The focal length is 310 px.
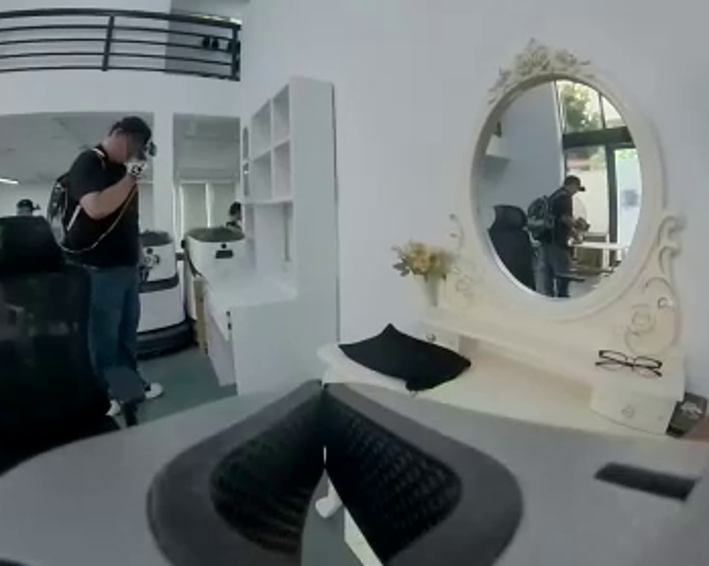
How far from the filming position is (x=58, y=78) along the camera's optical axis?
5.739ft

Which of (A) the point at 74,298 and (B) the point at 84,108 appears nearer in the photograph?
(A) the point at 74,298

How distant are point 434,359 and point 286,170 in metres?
1.206

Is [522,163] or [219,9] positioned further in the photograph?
[219,9]

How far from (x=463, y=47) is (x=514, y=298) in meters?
0.795

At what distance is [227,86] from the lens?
2.727 metres

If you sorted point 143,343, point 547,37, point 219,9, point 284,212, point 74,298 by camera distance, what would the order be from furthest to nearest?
point 219,9, point 143,343, point 284,212, point 74,298, point 547,37

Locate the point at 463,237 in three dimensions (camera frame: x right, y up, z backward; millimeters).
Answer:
(334, 134, -917)

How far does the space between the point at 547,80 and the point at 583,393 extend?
2.457ft

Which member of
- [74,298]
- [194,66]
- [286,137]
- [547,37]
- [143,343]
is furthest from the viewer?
[194,66]

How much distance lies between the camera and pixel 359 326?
151.5 cm

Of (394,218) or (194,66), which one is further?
(194,66)

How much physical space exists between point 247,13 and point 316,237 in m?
2.919

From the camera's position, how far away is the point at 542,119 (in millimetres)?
670

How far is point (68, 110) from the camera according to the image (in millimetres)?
1890

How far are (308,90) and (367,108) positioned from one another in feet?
1.199

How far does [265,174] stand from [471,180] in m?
1.344

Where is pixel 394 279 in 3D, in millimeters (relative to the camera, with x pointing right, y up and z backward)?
(163, 11, -1265)

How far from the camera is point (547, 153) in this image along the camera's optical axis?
2.274 ft

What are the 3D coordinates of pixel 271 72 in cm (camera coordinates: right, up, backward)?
(-63.0, 167.7, -202.8)

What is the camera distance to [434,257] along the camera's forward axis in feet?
3.273

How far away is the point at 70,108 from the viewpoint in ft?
6.232

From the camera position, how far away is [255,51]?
2.296 metres
